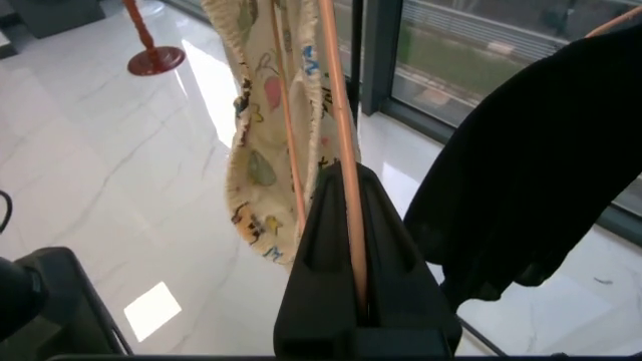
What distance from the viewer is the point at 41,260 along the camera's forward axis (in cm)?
39.5

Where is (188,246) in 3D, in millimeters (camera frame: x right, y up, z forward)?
(-500, -242, 1213)

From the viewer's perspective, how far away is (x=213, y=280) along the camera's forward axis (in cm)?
112.2

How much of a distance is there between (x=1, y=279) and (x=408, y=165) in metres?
1.328

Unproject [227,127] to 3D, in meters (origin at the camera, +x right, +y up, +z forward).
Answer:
(-0.471, 0.271, 1.625)

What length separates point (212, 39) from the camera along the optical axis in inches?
86.19

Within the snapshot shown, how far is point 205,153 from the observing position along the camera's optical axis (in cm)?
154.1

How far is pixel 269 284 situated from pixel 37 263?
2.564ft

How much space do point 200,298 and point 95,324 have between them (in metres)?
0.778

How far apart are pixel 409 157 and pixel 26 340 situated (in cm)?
136.2

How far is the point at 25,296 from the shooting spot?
1.142 feet

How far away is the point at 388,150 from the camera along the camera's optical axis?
1.510 meters

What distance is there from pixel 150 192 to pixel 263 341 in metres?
0.839

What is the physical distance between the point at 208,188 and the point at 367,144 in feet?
2.482

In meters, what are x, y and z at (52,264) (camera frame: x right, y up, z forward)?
(-0.333, -0.102, 0.394)

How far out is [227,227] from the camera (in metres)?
1.263

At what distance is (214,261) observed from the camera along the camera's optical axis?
1169 mm

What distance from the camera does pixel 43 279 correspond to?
0.378 m
